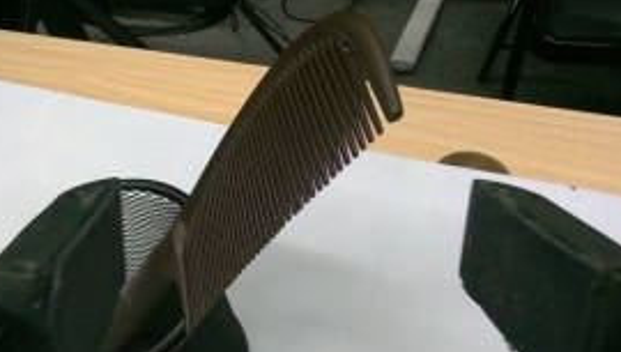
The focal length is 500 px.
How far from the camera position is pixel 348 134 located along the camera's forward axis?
0.111m

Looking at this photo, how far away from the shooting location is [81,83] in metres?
0.458

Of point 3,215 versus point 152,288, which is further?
point 3,215

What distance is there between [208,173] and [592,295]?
4.83 inches

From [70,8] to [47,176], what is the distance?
1.282 meters

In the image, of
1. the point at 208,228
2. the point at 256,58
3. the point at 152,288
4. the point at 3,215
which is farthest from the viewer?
the point at 256,58

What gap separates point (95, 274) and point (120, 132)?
1.061 ft

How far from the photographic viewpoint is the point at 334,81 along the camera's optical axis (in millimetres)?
119

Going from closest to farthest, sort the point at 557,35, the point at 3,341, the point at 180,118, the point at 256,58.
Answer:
the point at 3,341 → the point at 180,118 → the point at 557,35 → the point at 256,58

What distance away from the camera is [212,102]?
424mm

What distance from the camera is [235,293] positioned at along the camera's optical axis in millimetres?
278

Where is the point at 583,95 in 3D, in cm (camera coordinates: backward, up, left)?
(-133.9, 20.2, -67.6)

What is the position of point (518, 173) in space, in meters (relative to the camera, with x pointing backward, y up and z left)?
(-0.353, 0.001, -0.138)

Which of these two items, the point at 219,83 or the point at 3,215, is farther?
the point at 219,83

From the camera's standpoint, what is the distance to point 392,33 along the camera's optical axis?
5.101 ft

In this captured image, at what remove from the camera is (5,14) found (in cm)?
136.3

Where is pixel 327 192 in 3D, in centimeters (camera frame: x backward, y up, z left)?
(-32.2, -1.0, -1.0)

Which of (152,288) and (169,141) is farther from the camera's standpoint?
(169,141)

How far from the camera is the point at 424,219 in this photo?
303 mm

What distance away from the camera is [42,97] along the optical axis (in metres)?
0.413

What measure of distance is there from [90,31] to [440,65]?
3.583 ft

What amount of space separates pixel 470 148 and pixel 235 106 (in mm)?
185

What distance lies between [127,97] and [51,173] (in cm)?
11.5
